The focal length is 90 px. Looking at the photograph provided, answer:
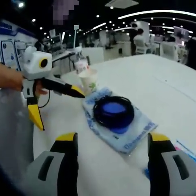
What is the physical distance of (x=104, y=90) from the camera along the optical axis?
0.970 feet

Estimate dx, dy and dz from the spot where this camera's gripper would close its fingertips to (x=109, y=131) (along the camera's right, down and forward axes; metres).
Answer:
(-0.006, 0.025, 0.067)

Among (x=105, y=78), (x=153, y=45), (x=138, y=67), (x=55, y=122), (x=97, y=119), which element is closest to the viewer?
(x=97, y=119)

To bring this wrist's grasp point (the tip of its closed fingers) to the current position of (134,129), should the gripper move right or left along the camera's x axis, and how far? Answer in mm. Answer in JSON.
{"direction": "right", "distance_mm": 48}

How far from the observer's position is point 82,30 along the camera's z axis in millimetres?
3614

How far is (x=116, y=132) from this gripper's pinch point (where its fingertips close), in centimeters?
6.4

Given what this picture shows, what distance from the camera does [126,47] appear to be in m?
3.64

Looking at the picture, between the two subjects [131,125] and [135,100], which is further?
[135,100]

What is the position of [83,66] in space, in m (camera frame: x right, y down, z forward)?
(-0.060, -0.127, 0.335)

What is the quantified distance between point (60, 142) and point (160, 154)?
10.0 cm

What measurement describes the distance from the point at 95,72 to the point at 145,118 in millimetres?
226

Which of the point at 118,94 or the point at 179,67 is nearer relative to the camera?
the point at 118,94

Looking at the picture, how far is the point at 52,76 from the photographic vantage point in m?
0.23

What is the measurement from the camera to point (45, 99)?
1.228 feet

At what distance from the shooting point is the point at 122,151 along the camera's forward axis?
13.8 cm

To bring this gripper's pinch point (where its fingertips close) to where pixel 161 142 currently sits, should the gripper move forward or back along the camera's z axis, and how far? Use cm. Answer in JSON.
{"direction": "back", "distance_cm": 6.6}

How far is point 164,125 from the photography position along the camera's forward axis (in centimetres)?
16.4

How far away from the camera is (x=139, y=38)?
2030 mm

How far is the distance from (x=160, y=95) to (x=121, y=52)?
4836 millimetres

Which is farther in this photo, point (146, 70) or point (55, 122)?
point (146, 70)

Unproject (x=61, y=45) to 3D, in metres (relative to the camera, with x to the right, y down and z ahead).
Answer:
(-1.950, -2.600, 3.554)

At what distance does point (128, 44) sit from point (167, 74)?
413.1 cm

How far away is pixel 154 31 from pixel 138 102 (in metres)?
3.71

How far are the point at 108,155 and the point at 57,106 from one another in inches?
10.07

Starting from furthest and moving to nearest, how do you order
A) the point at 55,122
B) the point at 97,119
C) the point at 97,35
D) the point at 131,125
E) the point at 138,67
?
1. the point at 97,35
2. the point at 138,67
3. the point at 55,122
4. the point at 97,119
5. the point at 131,125

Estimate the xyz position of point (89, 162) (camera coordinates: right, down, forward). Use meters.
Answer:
(-0.023, 0.132, 0.143)

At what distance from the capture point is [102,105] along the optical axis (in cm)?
24.7
